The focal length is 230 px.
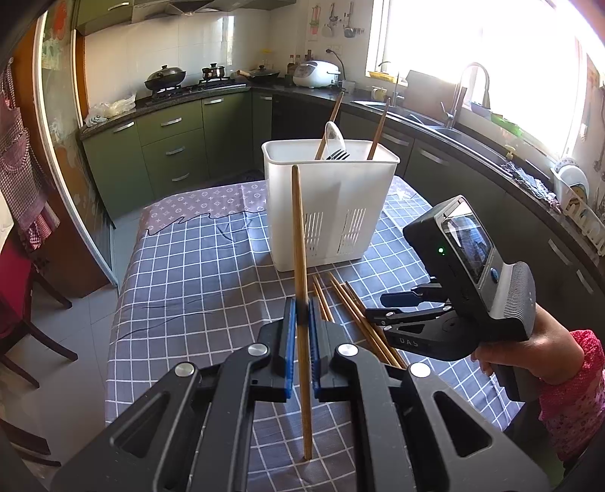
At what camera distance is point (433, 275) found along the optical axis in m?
0.144

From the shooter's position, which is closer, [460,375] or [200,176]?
[460,375]

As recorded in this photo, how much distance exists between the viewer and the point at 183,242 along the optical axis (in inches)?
13.45

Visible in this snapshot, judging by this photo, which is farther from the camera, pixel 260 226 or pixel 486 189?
pixel 486 189

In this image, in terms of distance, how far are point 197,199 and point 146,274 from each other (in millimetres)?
197

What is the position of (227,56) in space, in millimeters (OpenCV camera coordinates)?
(-666, -1730, 1501)

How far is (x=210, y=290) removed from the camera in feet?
0.927

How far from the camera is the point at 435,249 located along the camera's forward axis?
137 mm

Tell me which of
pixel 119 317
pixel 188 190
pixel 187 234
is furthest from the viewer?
pixel 188 190

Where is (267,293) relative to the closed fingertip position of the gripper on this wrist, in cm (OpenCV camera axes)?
(-4.1, 2.2, 15.5)

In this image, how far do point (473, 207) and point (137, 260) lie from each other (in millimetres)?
974

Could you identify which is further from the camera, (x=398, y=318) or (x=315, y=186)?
(x=315, y=186)

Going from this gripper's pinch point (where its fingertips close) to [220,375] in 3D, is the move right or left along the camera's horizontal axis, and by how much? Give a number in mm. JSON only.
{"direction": "left", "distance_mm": 26}

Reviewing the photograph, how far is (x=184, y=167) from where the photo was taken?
4.955 ft

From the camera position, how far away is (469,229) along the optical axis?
0.147 m

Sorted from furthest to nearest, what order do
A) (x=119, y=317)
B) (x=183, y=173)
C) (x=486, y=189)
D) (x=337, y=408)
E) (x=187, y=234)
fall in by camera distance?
(x=183, y=173), (x=486, y=189), (x=187, y=234), (x=119, y=317), (x=337, y=408)

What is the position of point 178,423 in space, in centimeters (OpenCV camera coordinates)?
(-3.3, 4.7, 4.2)

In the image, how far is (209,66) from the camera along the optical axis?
1474mm

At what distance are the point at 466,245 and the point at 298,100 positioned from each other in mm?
1316

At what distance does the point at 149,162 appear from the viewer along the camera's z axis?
129.5 cm

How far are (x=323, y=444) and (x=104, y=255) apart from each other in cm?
145.5

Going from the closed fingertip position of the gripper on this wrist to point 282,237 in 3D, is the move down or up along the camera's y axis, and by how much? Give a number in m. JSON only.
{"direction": "up", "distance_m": 0.047}

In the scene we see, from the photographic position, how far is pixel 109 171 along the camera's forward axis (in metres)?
1.110

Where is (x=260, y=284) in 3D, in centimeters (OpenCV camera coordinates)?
(-5.1, 4.6, 29.6)

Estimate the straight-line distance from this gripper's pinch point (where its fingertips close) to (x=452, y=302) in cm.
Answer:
10.9

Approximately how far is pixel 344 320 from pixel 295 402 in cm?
11.3

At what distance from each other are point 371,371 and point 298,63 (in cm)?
211.6
